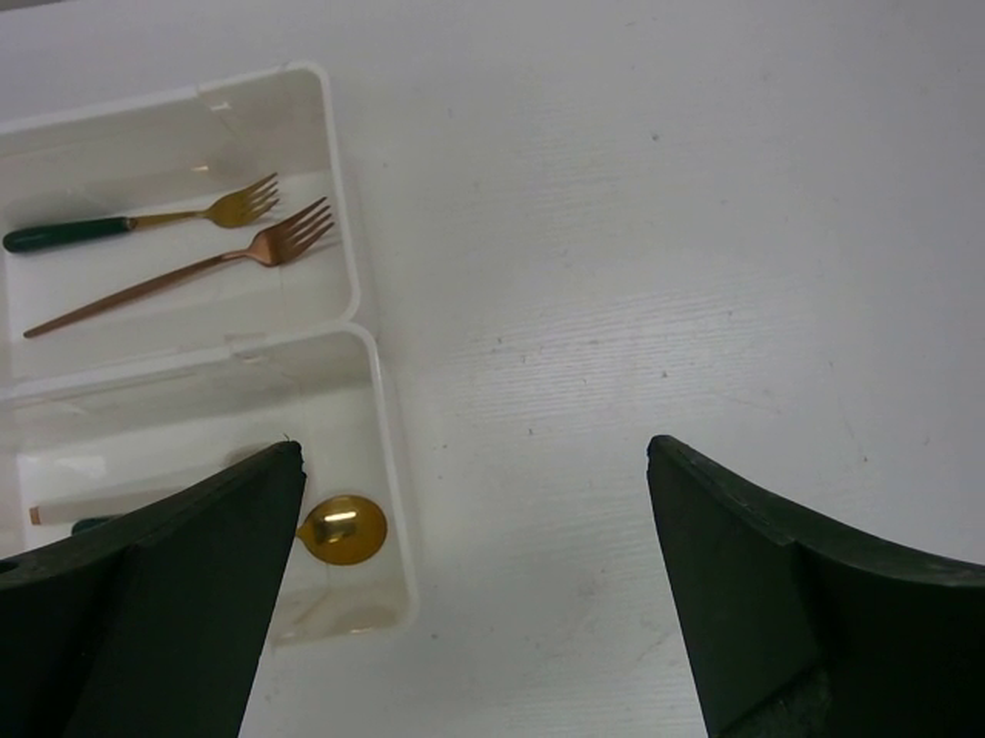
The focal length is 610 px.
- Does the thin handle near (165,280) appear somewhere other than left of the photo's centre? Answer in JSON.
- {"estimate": "no"}
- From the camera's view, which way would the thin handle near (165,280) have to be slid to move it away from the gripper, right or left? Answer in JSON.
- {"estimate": "left"}
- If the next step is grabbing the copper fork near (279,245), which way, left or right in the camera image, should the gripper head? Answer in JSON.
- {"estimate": "left"}
